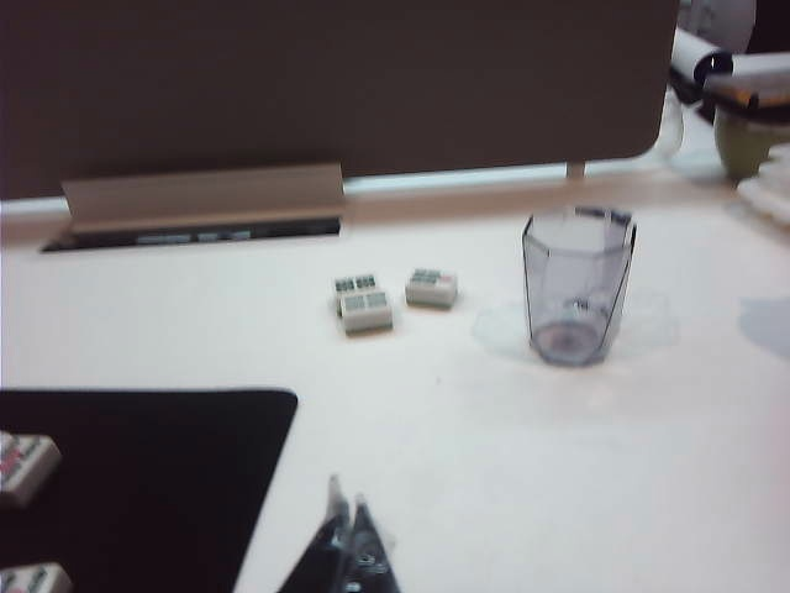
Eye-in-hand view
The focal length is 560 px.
State whether the plastic cup at (577, 285) appears left or right of the gripper. Right.
what is distance of the plastic cup at (577, 285) to the camera
A rough figure will do. 41 centimeters.
